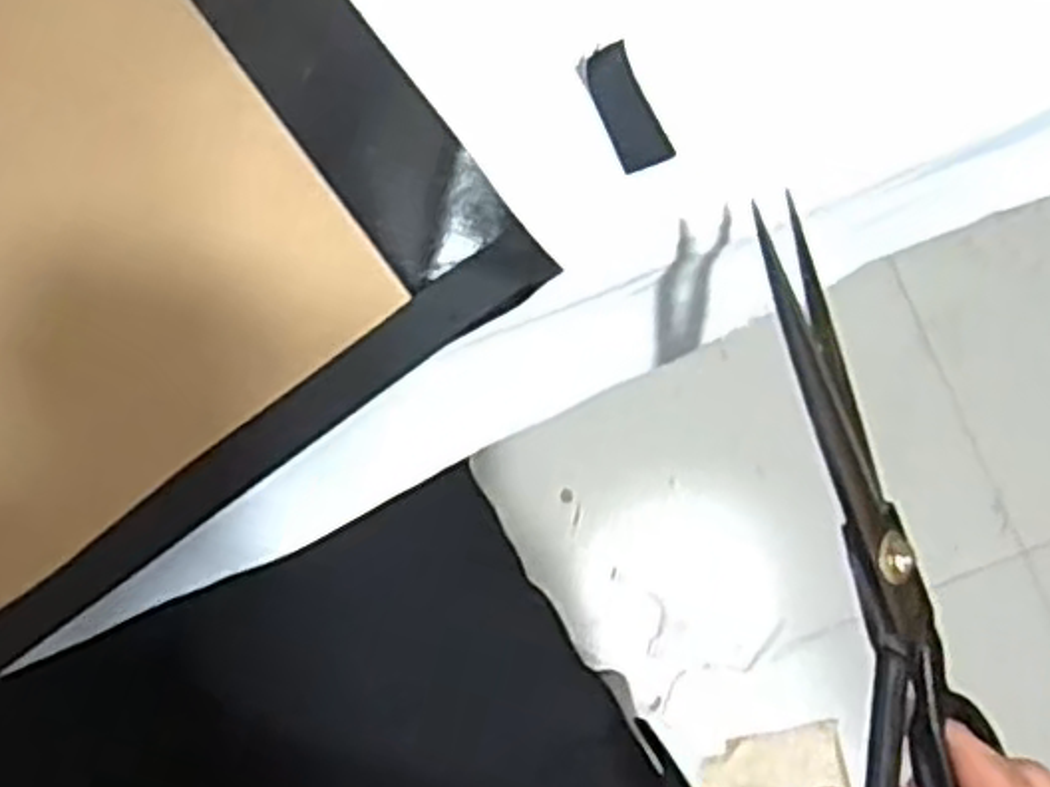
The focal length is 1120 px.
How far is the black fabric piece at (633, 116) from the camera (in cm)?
40.3
